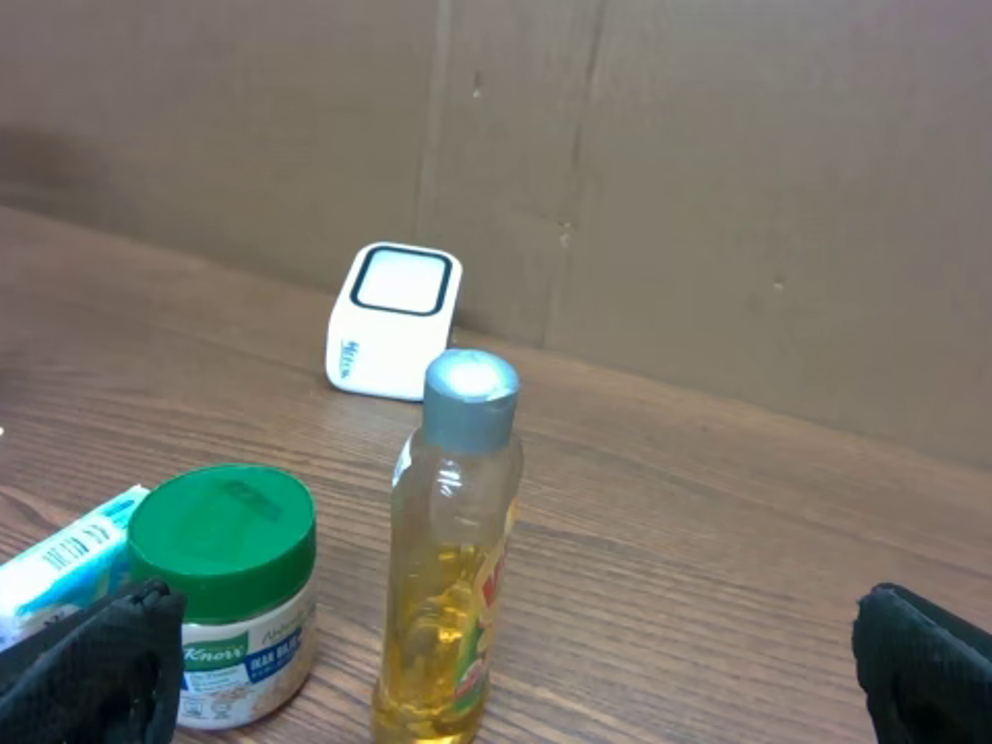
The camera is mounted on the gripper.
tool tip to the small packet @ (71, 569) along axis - 0.13 meters
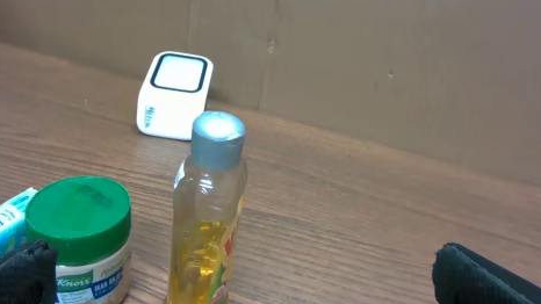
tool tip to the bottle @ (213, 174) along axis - 0.11 meters
